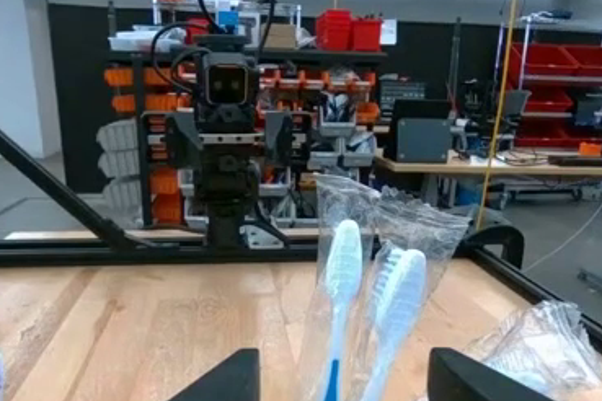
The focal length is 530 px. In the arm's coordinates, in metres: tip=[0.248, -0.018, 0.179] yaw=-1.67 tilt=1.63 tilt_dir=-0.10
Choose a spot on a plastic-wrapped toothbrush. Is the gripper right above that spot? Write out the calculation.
Plastic-wrapped toothbrush: pixel (400, 284)
Spot straight below the gripper: below the image
Offset right in the image ≈ 0.021 m
Offset up in the image ≈ 0.050 m
Image right, in the arm's axes = (cos(yaw), sin(yaw)) = (cos(-1.67), sin(-1.67)) = (-0.099, -0.995)
Image up, in the arm's axes = (-sin(yaw), cos(yaw)) = (0.995, -0.099)
Move = offset right × image right + offset up × image up = 0.021 × (-0.099, -0.995) + 0.050 × (0.995, -0.099) = (0.048, -0.026) m
Target = tip + move = (0.248, -0.018) + (0.048, -0.026) = (0.296, -0.044) m
Length of the move = √(0.048² + (-0.026)²) = 0.055 m
Lined up (within 0.02 m)? 0.055 ≥ 0.02, so no
